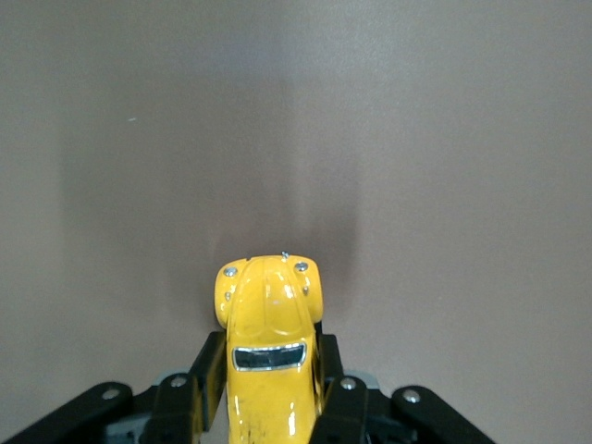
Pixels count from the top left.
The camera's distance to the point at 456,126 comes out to 17.4 cm.
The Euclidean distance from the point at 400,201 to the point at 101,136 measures 14.6 cm.
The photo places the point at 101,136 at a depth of 16.8 cm.
